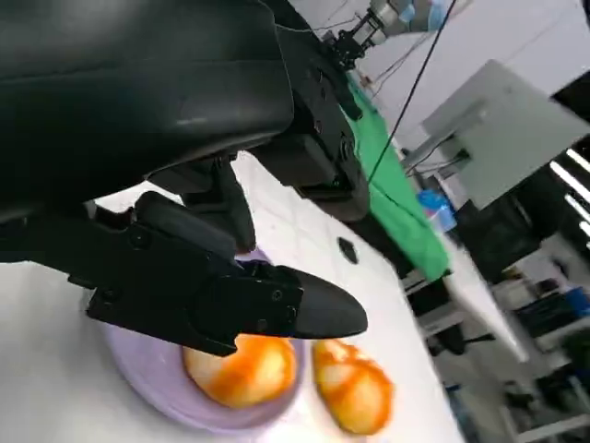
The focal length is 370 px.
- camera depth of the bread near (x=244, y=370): 0.249 metres
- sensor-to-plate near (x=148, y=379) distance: 0.234 metres
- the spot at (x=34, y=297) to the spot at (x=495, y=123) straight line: 1.264 metres
